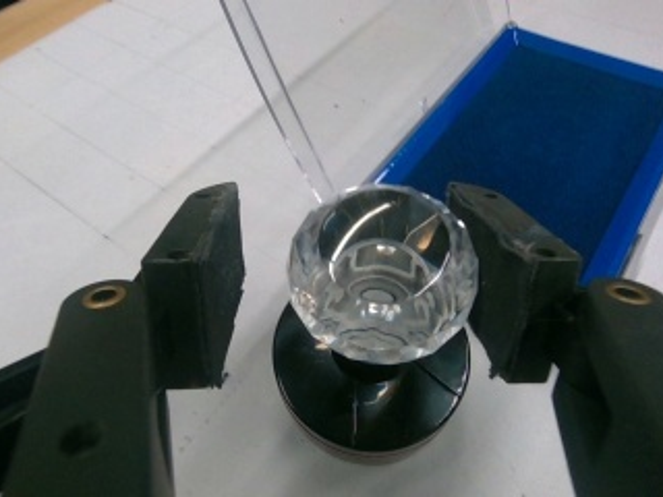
**Distance, point 36,61 to point 222,396 (cm)? A rough figure will do.**
23

**Point 54,46 — depth (cm)? A rough figure will do.**
26

**How far is it from point 610,154 over to point 54,46 (cm)? A rough figure will do.**
29

**is point 36,61 closer than 43 cm to the camera**
yes

